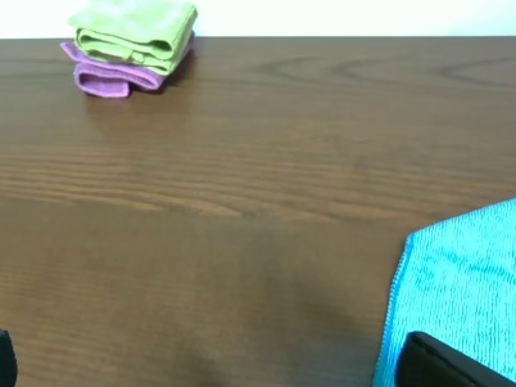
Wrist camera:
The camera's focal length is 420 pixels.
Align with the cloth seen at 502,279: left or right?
right
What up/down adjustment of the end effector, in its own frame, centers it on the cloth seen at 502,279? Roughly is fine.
down: 8 cm
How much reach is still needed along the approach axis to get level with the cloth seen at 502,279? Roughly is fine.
14 cm
